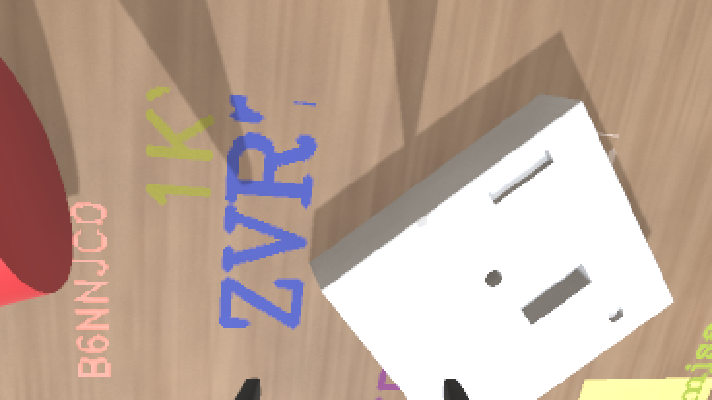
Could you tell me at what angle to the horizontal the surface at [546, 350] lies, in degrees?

0

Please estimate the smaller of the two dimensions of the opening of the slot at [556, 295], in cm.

1

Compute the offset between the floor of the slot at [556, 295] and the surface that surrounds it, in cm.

1

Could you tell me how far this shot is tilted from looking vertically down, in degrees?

20

